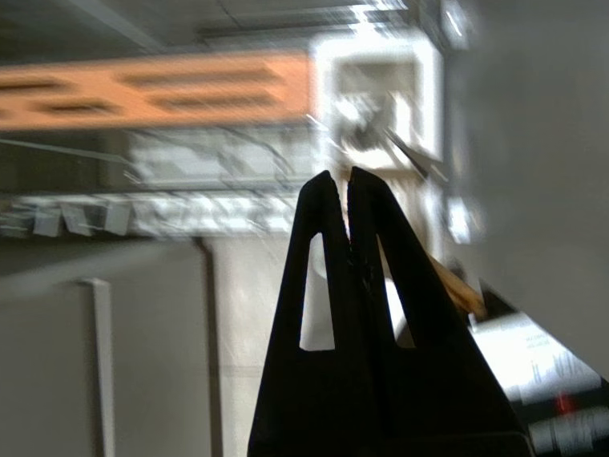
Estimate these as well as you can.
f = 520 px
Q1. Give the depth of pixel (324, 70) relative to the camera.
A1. about 383 millimeters

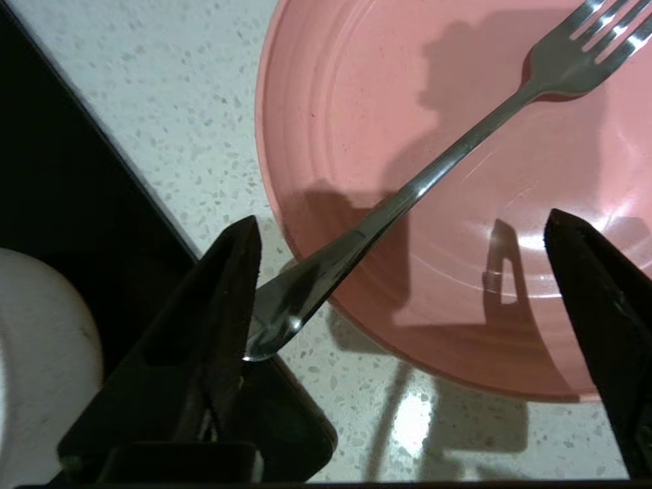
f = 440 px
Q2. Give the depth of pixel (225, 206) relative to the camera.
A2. about 191 millimeters

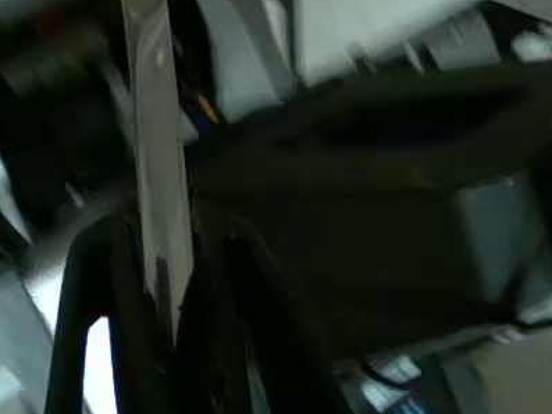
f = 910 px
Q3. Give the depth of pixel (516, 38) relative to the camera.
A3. about 578 millimeters

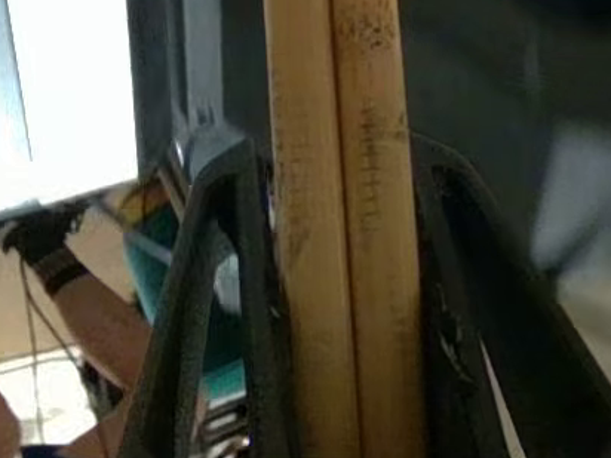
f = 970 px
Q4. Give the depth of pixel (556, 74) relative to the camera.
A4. about 290 millimeters

